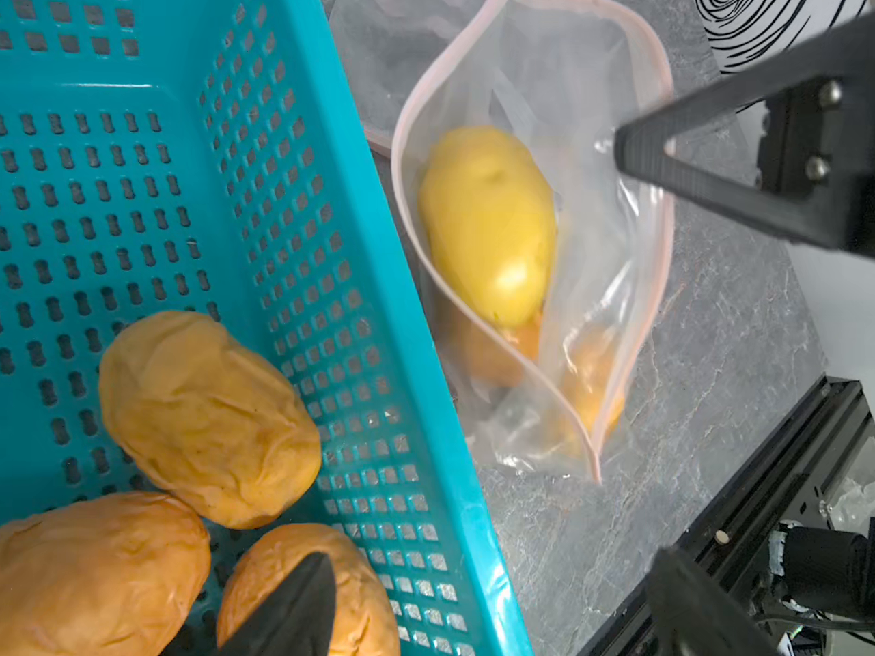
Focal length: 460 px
Input: If the picture stays fixed, which way must the frame move to put the basket near (104, 158) in the centre, right or left?
Output: left
Input: If the goal is to get the smooth yellow potato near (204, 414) nearer the photo's vertical midline, should I tap its right or left side?
Output: left
Input: If the hand sits mid-frame, which side of it, left or right, has less room to spare because of the smooth yellow potato?
Output: left
